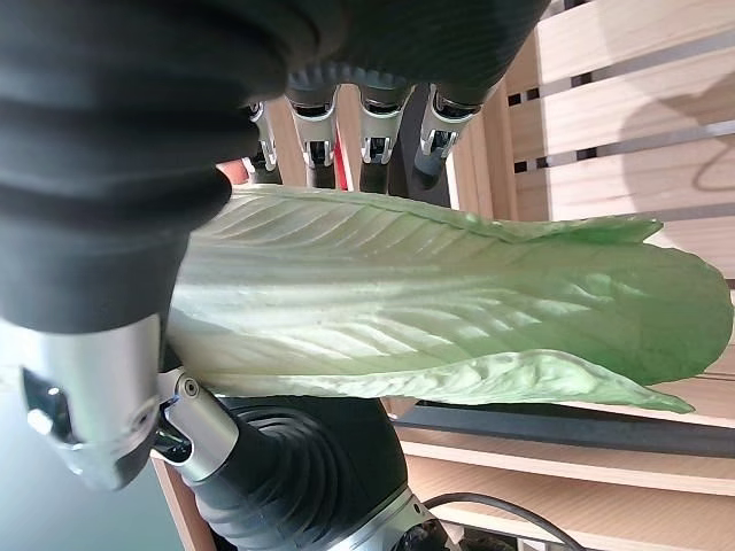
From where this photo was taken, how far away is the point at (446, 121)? 11.3 centimetres.
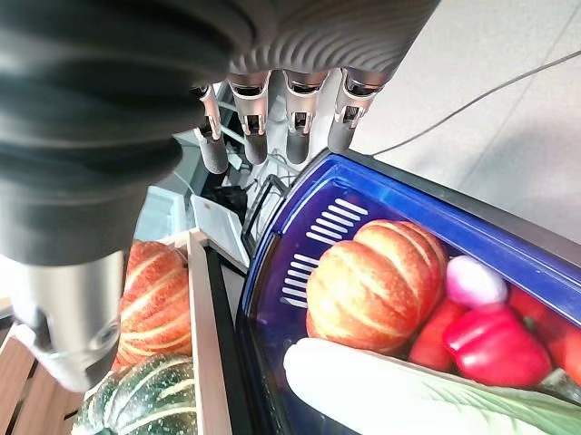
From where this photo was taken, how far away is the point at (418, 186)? 31.4 centimetres.
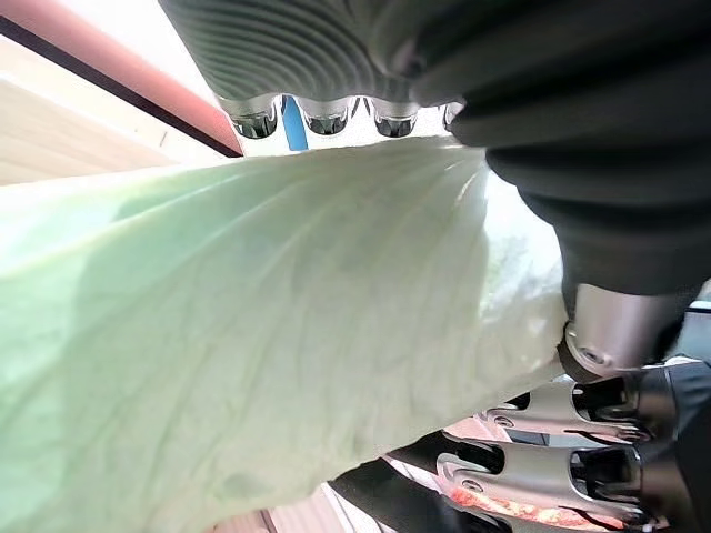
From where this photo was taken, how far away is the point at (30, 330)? 8.3 centimetres.
